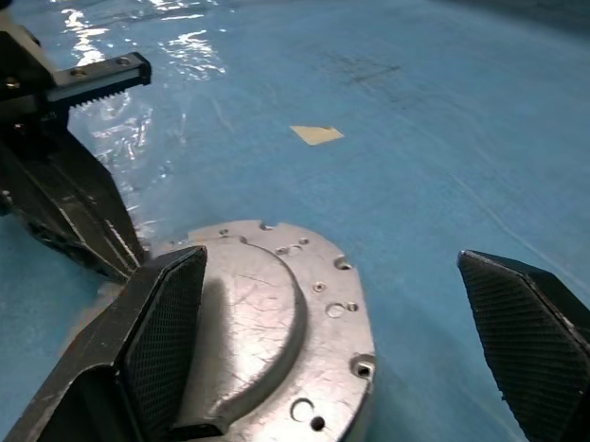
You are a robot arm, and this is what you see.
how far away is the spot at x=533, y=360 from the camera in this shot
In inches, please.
2.8
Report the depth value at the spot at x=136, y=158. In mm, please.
256
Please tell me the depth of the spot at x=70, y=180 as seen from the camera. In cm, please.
12.6
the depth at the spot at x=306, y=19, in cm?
44.7
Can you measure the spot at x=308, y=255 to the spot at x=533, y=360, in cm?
6.4
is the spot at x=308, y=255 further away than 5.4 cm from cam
yes
